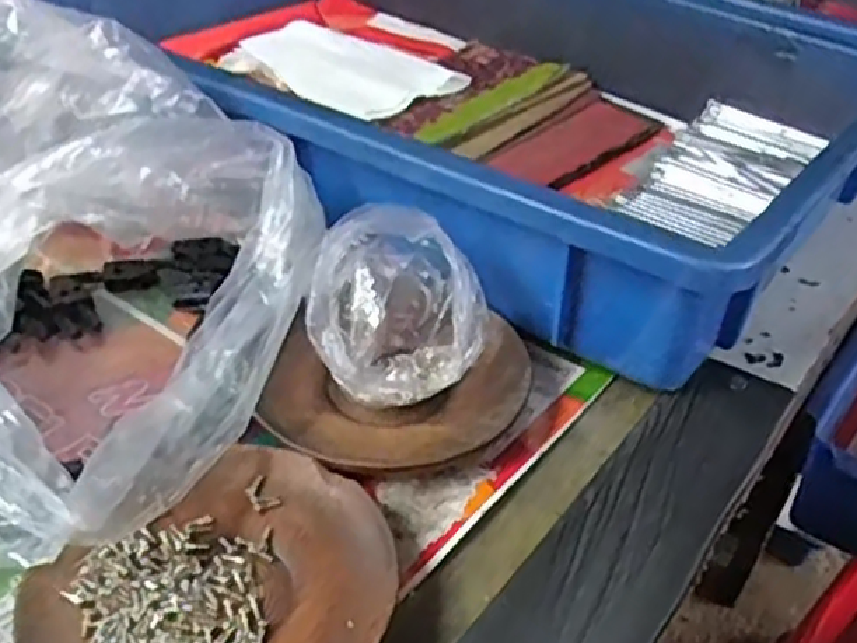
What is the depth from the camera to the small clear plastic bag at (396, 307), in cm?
35.5
